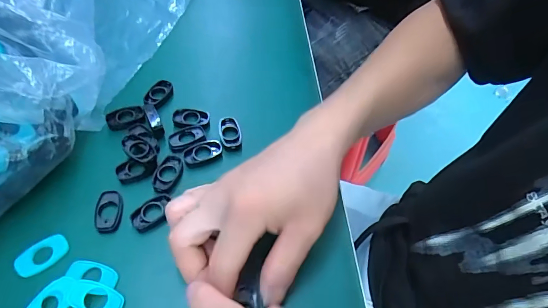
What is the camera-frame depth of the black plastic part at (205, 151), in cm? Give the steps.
Edge pixels: (183, 157), (222, 147)
Real span across the view ≈ 3.4 cm
Span in pixels = √((222 - 183)² + (157 - 147)²) = 40 px
Focal length ≈ 360 px
Depth = focal length · real span / span in pixels = 360 · 3.4 / 40 = 30.6 cm
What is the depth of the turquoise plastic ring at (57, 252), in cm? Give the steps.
Edge pixels: (15, 271), (66, 240)
Real span across the view ≈ 4.1 cm
Span in pixels = √((66 - 15)² + (271 - 240)²) = 60 px
Depth = focal length · real span / span in pixels = 360 · 4.1 / 60 = 24.6 cm
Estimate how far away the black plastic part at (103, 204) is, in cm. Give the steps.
Edge pixels: (111, 190), (106, 233)
Real span across the view ≈ 3.2 cm
Span in pixels = √((111 - 106)² + (233 - 190)²) = 43 px
Depth = focal length · real span / span in pixels = 360 · 3.2 / 43 = 26.8 cm
